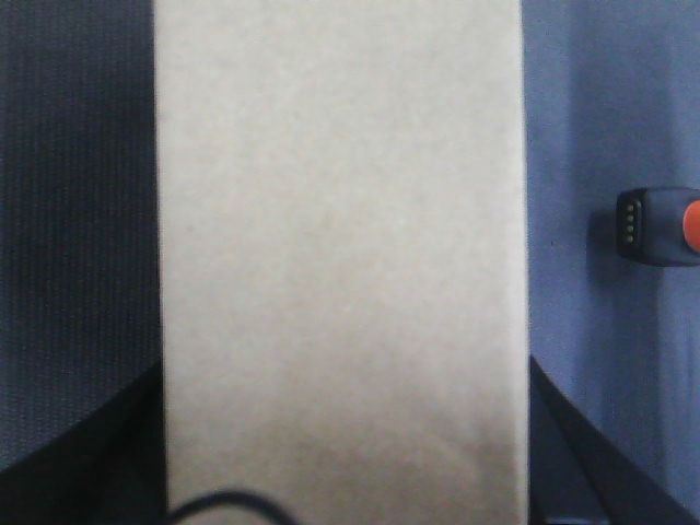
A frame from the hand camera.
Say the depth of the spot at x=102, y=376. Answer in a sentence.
From where the picture was taken, the spot at x=102, y=376 is about 8.2 in away.
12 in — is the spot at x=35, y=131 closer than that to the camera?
Yep.
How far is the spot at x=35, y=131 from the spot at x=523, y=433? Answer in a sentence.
A straight line from the spot at x=35, y=131 to the spot at x=523, y=433 would be 7.7 in long.
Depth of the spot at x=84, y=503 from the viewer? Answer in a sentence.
Relative to the camera, the spot at x=84, y=503 sits at a depth of 2.6 in.
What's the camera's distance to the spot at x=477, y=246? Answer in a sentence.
The z-distance from the camera to the spot at x=477, y=246 is 2.9 in.
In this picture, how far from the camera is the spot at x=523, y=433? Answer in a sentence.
The camera sees the spot at x=523, y=433 at a depth of 2.8 in.
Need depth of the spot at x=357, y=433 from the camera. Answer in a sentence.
The spot at x=357, y=433 appears at a camera distance of 2.8 in.
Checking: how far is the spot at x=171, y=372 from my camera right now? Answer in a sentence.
The spot at x=171, y=372 appears at a camera distance of 3.0 in.
